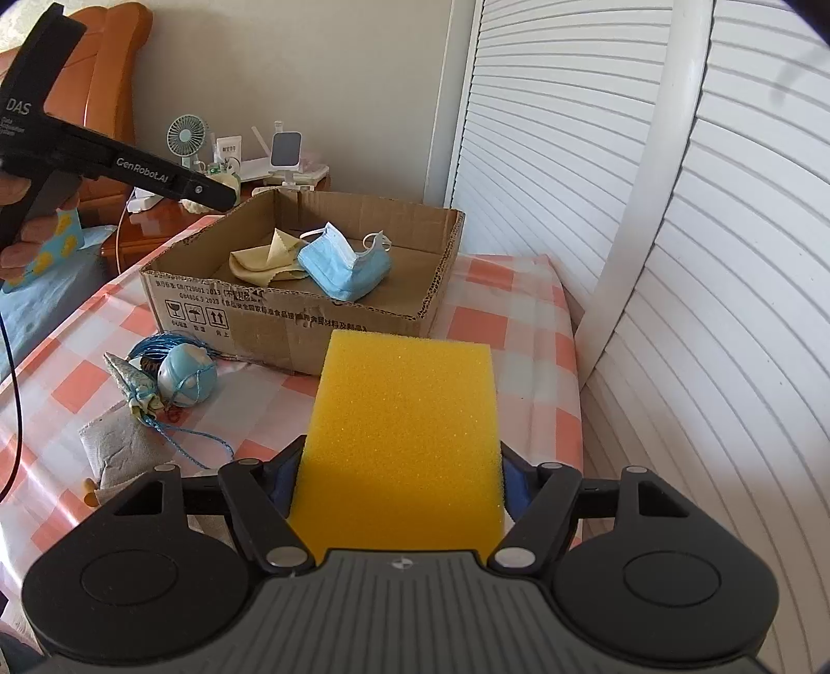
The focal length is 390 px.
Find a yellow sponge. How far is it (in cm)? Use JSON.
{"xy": [405, 431], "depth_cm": 11.9}
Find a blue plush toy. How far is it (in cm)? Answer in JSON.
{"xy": [186, 379], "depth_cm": 24.8}
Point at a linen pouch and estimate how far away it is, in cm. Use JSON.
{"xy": [124, 452], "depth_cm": 21.5}
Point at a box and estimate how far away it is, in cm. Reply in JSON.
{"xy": [259, 316], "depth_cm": 27.6}
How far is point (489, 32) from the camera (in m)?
0.628
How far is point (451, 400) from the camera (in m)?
0.127
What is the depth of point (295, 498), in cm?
10.5
